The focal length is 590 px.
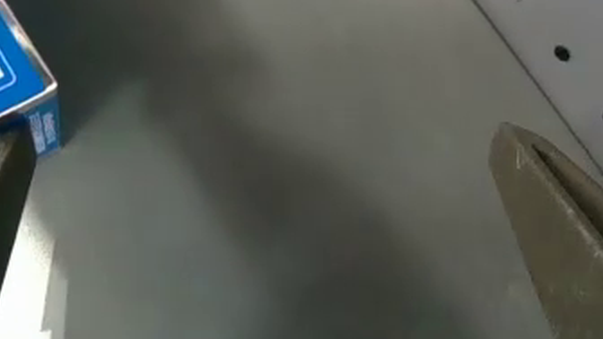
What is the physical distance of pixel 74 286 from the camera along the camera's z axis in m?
0.153

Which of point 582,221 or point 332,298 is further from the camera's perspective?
point 332,298

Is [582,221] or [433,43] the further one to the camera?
[433,43]

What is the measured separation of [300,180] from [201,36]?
5.3cm

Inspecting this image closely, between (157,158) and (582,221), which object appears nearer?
(582,221)

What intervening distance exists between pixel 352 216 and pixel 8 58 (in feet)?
0.353

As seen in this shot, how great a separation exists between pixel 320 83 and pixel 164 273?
0.251 feet

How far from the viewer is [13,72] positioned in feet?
0.395

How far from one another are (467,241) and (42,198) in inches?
5.05

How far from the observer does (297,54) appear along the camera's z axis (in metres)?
0.190

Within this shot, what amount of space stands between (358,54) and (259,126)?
0.138 feet

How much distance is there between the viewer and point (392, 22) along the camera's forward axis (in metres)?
0.204

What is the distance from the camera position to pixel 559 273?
0.362 ft

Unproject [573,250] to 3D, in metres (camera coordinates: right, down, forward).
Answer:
(0.044, 0.013, 0.106)

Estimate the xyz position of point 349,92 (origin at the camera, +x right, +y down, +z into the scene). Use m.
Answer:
(0.014, -0.024, 0.194)

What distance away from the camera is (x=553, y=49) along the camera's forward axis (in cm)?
20.1

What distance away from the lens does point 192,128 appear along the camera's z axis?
174 mm

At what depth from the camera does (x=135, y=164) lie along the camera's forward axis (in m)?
0.166

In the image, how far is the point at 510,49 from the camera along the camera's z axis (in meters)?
0.212

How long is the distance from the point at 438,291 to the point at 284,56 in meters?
0.086

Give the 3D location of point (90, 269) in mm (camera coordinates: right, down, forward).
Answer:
(-57, 27, 155)
